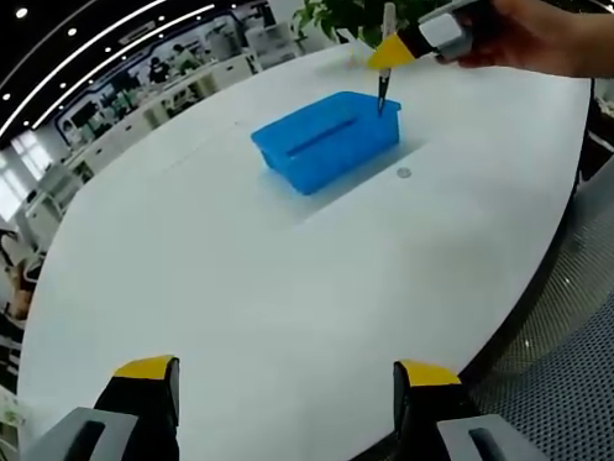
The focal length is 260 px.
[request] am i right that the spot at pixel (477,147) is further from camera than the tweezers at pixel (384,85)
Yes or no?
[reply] yes
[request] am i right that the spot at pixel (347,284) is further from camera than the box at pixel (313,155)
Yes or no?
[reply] no
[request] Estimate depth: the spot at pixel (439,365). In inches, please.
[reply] 5.5 inches
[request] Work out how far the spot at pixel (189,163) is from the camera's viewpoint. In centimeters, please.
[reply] 46.5 centimeters
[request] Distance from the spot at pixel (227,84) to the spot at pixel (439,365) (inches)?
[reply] 107.9 inches
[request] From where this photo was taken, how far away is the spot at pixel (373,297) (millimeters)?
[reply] 187 millimeters
